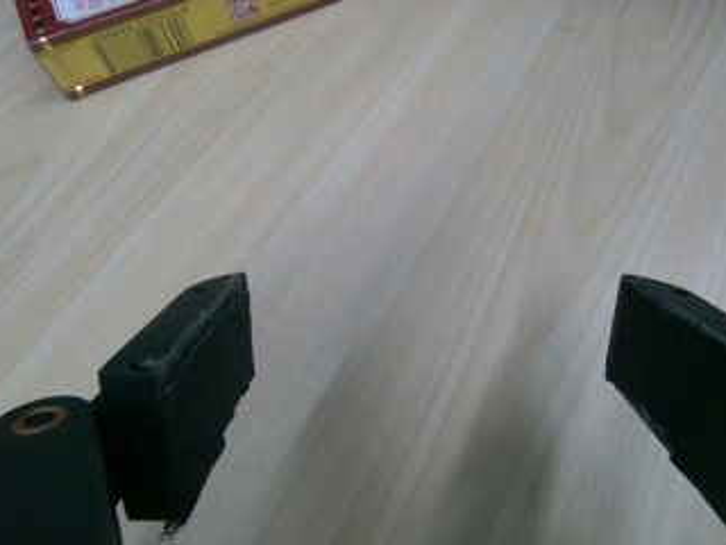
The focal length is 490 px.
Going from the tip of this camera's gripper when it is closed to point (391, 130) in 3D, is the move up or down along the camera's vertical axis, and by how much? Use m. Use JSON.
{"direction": "up", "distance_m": 0.055}

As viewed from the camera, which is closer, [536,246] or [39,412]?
[39,412]

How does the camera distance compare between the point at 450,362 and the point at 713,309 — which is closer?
the point at 713,309

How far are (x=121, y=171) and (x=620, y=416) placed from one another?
16.8cm

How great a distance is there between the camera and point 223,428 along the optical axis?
83 mm

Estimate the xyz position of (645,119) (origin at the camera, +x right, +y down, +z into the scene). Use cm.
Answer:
(9.5, -5.2, 16.0)

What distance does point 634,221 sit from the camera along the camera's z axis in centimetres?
14.4

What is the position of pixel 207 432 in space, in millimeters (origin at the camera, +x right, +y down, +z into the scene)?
(-24, 25, 77)

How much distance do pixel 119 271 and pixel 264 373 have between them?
57 mm

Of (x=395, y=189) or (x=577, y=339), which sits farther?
(x=395, y=189)

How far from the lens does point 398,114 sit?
0.554 feet

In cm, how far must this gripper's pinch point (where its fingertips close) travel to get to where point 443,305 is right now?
2.6

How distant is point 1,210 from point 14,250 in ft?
0.059

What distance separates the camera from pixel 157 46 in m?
0.181

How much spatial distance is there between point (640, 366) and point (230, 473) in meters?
0.096

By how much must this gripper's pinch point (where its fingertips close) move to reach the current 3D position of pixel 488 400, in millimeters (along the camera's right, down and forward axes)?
(17, 25, 12)

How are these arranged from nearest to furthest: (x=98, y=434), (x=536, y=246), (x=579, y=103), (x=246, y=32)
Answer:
(x=98, y=434) → (x=536, y=246) → (x=579, y=103) → (x=246, y=32)

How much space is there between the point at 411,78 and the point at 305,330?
0.100 meters

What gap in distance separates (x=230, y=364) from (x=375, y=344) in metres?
0.055

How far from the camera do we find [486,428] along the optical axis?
0.122m

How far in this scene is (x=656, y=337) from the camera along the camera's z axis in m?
0.079

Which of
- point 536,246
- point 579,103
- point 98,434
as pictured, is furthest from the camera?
point 579,103

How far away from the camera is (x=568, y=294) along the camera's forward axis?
136 millimetres

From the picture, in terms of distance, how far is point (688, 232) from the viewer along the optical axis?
0.462 ft

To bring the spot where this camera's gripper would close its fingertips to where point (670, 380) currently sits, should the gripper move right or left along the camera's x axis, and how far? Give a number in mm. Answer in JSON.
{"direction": "right", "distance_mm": 34}

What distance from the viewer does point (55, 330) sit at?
0.144 m

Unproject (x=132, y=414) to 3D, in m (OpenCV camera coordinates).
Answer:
(-0.030, 0.019, 0.066)
